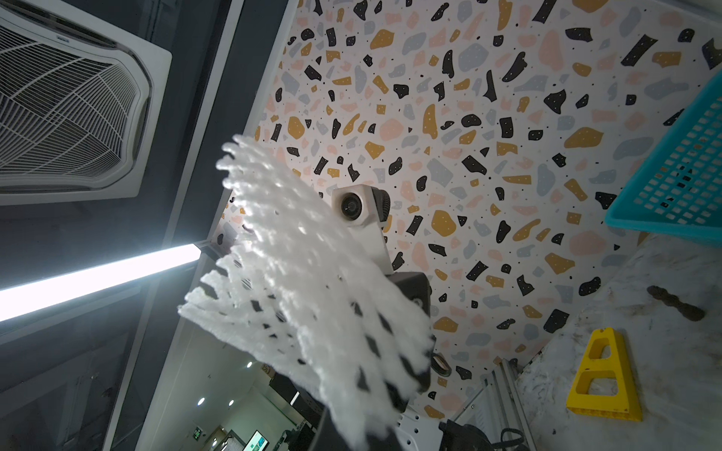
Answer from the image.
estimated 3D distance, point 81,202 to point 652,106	255.2 cm
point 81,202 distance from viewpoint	159.3 cm
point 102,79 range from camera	129.5 cm
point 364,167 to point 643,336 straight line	59.6 cm
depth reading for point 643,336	36.1 cm
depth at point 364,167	70.2 cm
